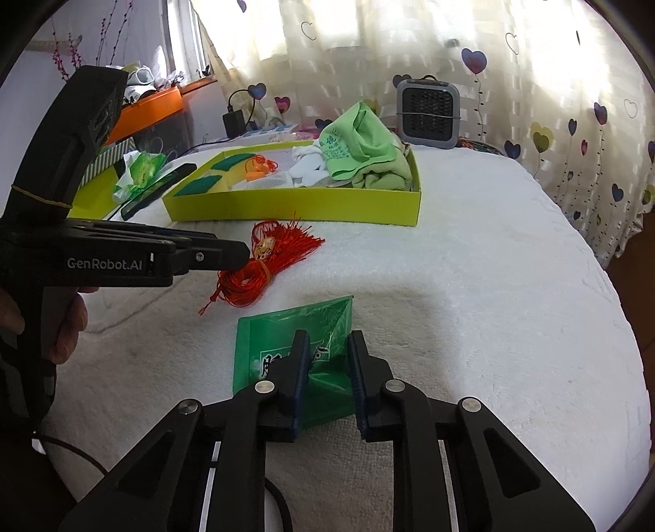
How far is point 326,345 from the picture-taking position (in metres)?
0.120

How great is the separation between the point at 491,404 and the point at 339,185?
0.712 ft

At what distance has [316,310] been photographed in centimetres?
13.8

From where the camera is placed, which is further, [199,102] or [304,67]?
[199,102]

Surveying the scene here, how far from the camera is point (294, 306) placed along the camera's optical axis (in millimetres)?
161

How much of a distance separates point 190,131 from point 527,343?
0.889 meters

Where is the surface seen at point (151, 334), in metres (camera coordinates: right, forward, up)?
(-0.131, 0.151, -0.045)

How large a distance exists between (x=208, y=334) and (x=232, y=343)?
0.021m

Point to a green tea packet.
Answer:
(287,336)

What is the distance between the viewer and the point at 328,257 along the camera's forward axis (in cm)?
19.0

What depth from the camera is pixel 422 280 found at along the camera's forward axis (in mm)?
165

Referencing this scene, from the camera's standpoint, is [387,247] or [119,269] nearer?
[119,269]

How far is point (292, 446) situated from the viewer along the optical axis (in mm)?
99

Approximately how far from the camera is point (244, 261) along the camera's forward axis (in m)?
0.153

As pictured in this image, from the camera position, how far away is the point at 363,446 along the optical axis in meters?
0.097

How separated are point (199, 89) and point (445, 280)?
79.3 centimetres

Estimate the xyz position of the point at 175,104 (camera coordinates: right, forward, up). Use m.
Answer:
(-0.414, 0.479, 0.465)

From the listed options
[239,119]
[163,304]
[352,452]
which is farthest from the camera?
[239,119]
